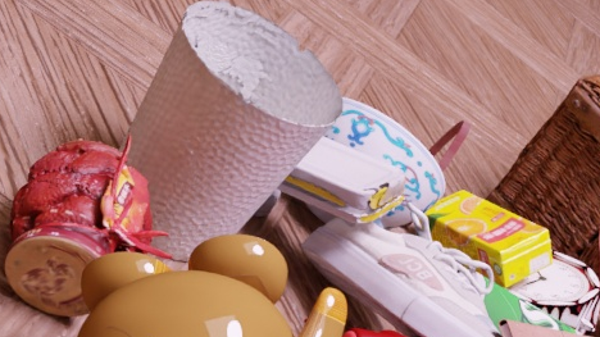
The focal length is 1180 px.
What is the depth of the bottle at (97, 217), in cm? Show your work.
Opposite edges: (77, 139), (77, 316)
Physical size: about 11.9 cm
Size in pixels = 316 - 139 = 177 px
Distance = focal length * physical size / size in pixels = 1180 * 11.9 / 177 = 79.3 cm
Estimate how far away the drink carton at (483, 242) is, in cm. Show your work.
Opposite edges: (439, 199), (540, 269)
Physical size: about 11.5 cm
Size in pixels = sqrt((540 - 439)^2 + (269 - 199)^2) = 123 px
Distance = focal length * physical size / size in pixels = 1180 * 11.5 / 123 = 110.3 cm
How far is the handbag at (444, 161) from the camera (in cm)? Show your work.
Opposite edges: (458, 121), (421, 210)
Physical size: about 9.2 cm
Size in pixels = sqrt((458 - 421)^2 + (210 - 121)^2) = 96 px
Distance = focal length * physical size / size in pixels = 1180 * 9.2 / 96 = 113.1 cm
